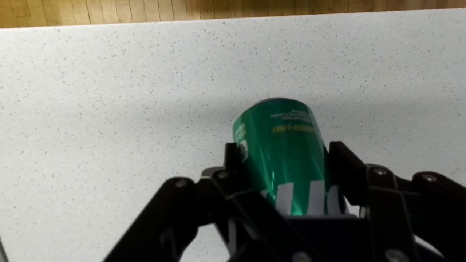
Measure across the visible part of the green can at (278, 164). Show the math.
Physical span ≈ 4.9 cm
Opposite edges: (246, 176), (326, 148)
Span in the image = √((326 − 246)² + (176 − 148)²) = 85 px
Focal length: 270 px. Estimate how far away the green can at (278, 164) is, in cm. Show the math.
Depth = focal length × physical span / span in the image = 270 × 4.9 / 85 = 15.6 cm
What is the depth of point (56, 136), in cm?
37.9
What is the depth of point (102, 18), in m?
1.10
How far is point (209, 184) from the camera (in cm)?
12.1
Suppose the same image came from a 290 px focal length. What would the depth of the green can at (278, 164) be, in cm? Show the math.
Depth = focal length × physical span / span in the image = 290 × 4.9 / 85 = 16.7 cm
